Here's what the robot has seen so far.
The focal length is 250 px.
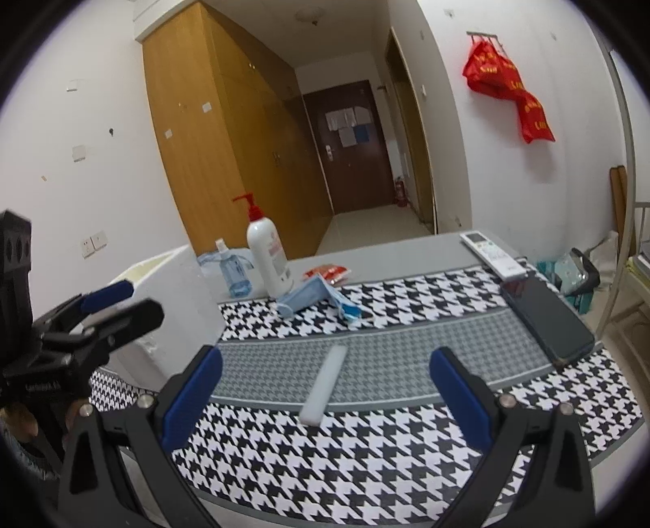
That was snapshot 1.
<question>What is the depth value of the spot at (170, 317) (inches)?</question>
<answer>11.3 inches.</answer>
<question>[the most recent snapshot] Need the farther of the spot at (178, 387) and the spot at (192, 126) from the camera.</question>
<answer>The spot at (192, 126).</answer>
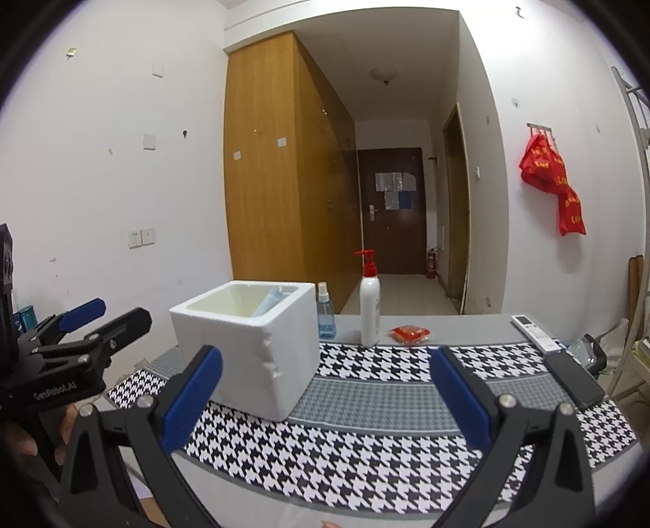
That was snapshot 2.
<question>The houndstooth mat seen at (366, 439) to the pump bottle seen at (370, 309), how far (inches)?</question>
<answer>10.3 inches.</answer>
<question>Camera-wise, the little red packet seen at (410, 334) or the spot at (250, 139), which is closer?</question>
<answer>The little red packet seen at (410, 334).</answer>
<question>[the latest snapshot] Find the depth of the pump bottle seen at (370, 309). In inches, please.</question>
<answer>19.1 inches.</answer>
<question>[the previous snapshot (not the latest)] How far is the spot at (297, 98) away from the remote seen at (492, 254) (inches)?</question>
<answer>142.0 inches.</answer>
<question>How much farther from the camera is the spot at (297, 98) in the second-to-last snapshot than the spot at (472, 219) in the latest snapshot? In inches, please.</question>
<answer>42.7 inches.</answer>
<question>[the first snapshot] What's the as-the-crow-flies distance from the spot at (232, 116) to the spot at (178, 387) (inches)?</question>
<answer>67.3 inches.</answer>
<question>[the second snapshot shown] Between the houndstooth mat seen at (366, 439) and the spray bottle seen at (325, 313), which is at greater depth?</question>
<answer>The spray bottle.</answer>
